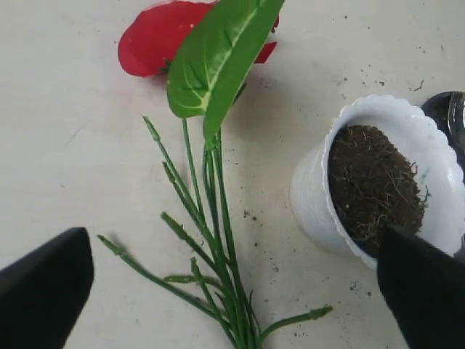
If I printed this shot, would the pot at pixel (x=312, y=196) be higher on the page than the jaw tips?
yes
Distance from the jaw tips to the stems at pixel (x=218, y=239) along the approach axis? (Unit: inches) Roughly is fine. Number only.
5
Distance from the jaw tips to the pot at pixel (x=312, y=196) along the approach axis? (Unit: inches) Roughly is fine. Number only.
5
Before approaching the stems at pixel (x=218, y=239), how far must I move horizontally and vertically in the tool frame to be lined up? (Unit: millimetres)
11 left; 75 down
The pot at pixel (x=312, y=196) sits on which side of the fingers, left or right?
right
